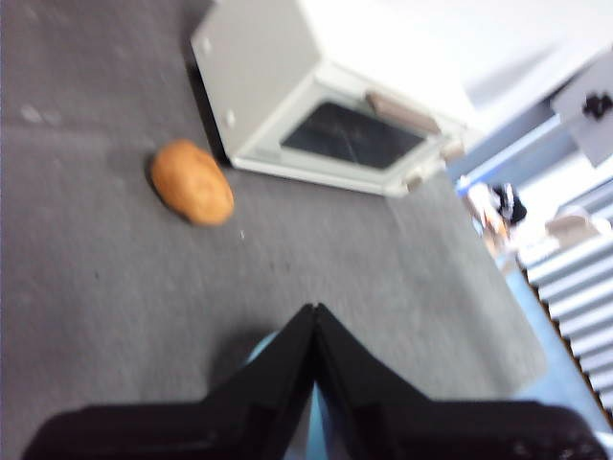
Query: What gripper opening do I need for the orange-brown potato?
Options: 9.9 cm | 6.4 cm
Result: 6.4 cm
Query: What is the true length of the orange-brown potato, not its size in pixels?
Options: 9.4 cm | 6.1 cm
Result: 9.4 cm
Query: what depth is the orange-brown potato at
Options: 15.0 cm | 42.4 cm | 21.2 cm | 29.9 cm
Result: 42.4 cm
